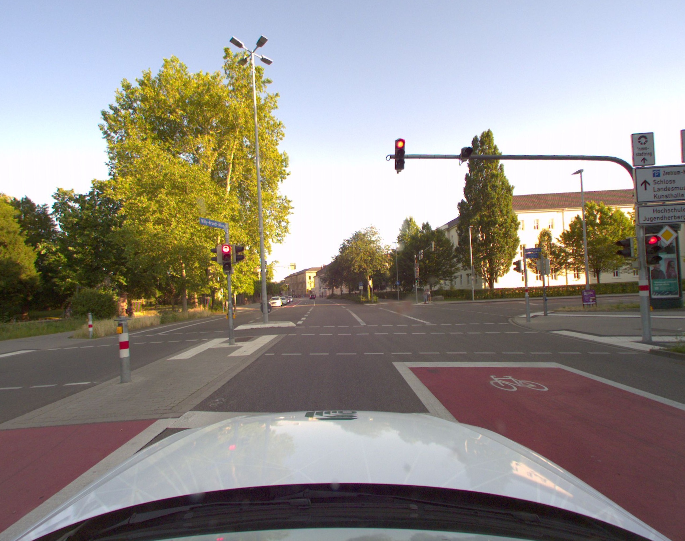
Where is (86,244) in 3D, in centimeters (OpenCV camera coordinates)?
(-3206, -325, 3822)

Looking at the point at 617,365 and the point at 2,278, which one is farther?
the point at 2,278

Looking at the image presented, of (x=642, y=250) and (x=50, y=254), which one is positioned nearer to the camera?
(x=642, y=250)

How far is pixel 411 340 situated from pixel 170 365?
692 cm

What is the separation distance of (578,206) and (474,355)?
58.8 m

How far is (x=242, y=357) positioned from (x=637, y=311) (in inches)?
808

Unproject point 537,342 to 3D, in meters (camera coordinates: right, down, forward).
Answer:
(5.89, 2.16, 9.82)

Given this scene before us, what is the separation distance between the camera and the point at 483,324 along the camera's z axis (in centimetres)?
1461

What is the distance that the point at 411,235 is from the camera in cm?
4795

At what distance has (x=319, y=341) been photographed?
10.2 metres

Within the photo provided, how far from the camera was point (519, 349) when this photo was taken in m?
8.61

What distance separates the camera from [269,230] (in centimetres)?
4058

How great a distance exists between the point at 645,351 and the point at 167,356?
41.0 ft

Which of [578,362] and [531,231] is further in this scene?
[531,231]

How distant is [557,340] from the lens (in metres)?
10.1

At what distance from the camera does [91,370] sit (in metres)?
7.17

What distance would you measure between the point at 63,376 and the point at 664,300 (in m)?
25.7

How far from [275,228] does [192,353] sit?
33.5 metres

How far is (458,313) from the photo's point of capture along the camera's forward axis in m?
20.8

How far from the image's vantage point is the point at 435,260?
4706cm

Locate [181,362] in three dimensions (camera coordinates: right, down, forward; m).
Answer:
(-3.95, 2.22, 7.42)

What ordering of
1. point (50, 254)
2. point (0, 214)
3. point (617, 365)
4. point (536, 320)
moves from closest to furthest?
point (617, 365), point (536, 320), point (0, 214), point (50, 254)

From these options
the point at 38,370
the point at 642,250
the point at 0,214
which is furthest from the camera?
the point at 0,214
